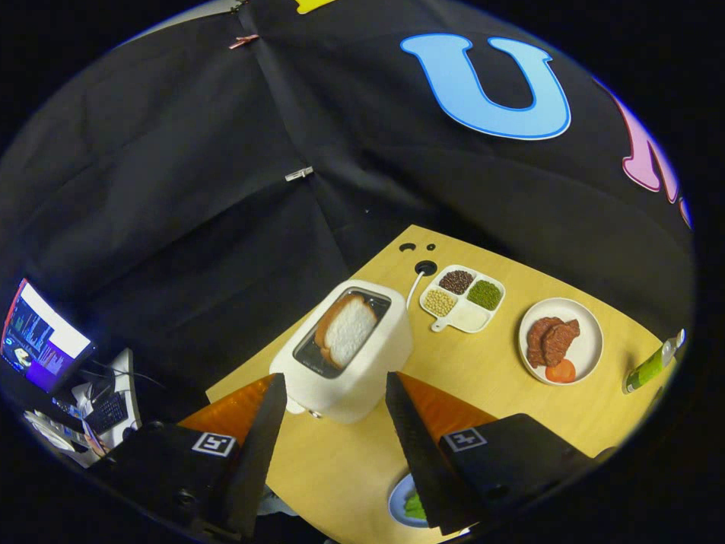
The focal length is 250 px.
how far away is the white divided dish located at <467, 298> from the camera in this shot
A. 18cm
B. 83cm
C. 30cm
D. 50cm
D.
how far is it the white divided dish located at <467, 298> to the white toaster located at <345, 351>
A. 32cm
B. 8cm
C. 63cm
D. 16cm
A.
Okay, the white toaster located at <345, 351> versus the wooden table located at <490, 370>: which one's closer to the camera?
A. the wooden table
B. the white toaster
B.
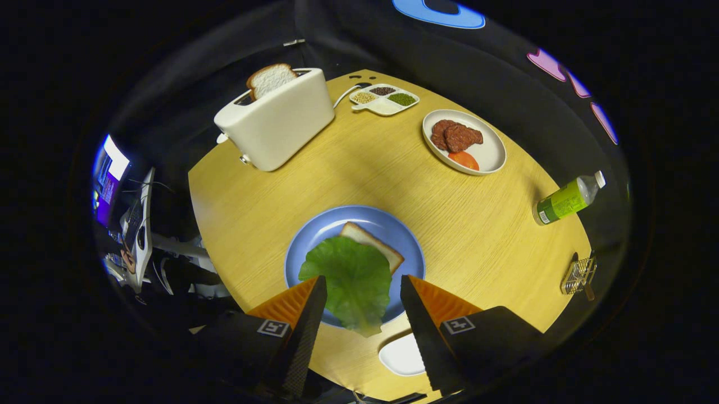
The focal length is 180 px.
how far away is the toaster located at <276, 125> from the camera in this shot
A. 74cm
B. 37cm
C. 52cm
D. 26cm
D.
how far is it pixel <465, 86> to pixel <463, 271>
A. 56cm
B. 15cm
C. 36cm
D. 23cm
A.
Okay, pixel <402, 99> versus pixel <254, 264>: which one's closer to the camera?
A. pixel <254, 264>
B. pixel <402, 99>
A.
